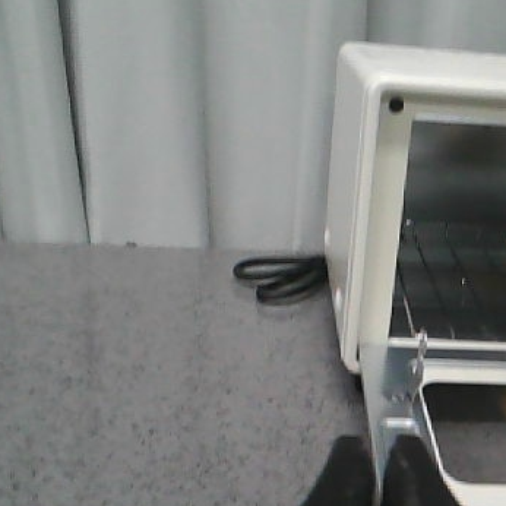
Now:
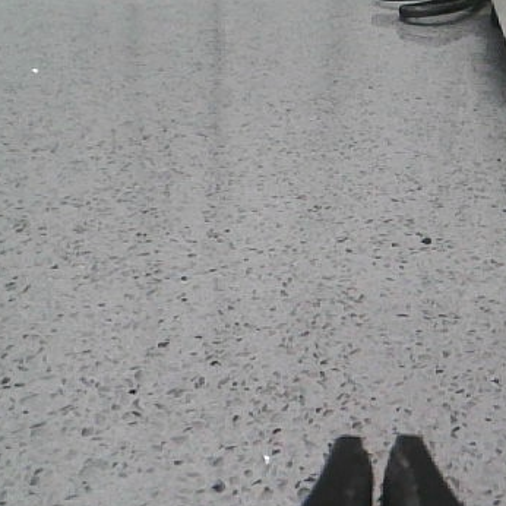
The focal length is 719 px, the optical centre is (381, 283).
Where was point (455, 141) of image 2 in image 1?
[301, 452]
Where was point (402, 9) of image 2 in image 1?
[259, 291]
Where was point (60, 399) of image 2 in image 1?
out of view
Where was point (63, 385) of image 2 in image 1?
out of view
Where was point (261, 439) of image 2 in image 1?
out of view
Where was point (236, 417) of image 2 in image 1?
out of view
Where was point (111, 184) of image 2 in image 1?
out of view
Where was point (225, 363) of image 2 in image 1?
out of view
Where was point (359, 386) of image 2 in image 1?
out of view
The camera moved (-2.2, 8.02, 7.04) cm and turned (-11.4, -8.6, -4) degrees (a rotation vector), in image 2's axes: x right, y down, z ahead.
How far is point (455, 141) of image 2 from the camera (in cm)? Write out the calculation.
In image 1: (301, 452)
Lens distortion: small
Corrected for the turn = (301, 452) rotated by (11.4, 8.6, 4) degrees = (404, 303)
Shift in y = 303 − 141 = 162 px
Pixels from centre = 303 − 283 = 20 px
Depth = (focal length × move down − pixels from centre × move ahead) / shift = (719 × 8.02 − 20 × 7.04) / 162 = (5766.38 − 140.8) / 162 = 5625.58 / 162 = 34.7 cm
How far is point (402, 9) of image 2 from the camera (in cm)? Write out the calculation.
In image 1: (259, 291)
Lens distortion: small
Corrected for the turn = (259, 291) rotated by (11.4, 8.6, 4) degrees = (372, 142)
Shift in y = 142 − 9 = 133 px
Pixels from centre = 142 − 283 = -141 px
Depth = (focal length × move down − pixels from centre × move ahead) / shift = (719 × 8.02 − (-141) × 7.04) / 133 = (5766.38 − (-992.64)) / 133 = 6759.02 / 133 = 50.8 cm
